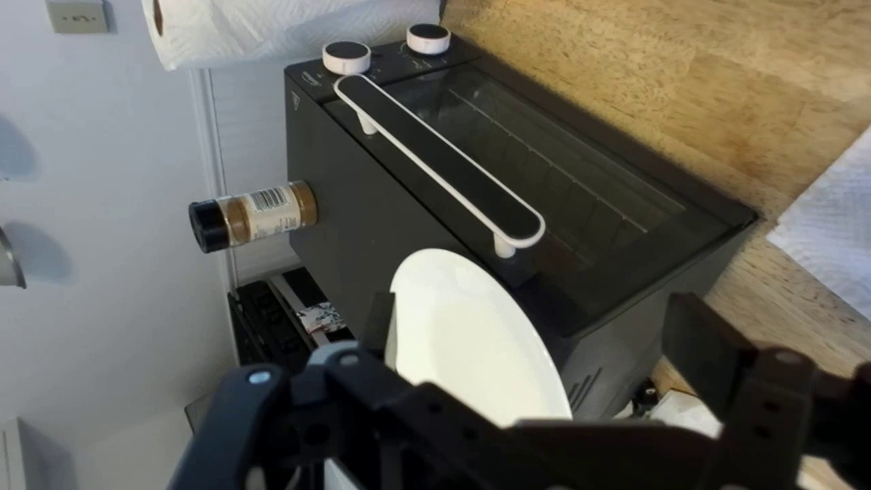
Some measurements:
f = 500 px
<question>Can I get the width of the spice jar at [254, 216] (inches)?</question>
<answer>1.6in wide.</answer>
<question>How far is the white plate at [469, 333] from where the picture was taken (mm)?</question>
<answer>Depth: 294mm.</answer>
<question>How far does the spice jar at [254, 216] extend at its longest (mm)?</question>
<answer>Roughly 104mm at its longest.</answer>
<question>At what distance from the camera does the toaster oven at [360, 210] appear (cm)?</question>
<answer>About 38.3cm from the camera.</answer>
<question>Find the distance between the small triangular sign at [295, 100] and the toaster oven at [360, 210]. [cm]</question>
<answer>They're about 12.7cm apart.</answer>
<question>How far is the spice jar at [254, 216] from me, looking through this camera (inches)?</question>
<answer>Estimated at 16.7in.</answer>
